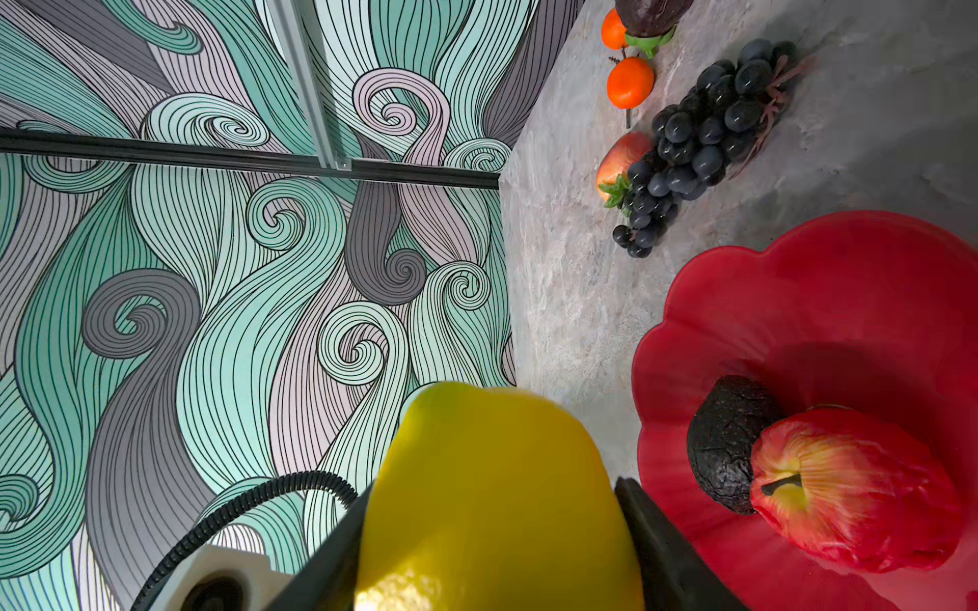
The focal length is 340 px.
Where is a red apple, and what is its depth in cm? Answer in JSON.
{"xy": [853, 491], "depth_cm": 14.3}
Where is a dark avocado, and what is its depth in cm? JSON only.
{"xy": [738, 410], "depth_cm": 22.1}
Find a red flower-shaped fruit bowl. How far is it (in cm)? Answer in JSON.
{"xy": [840, 316], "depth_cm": 19.3}
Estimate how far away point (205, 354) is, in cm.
65.2
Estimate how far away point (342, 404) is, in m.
0.703
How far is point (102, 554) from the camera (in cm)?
56.5
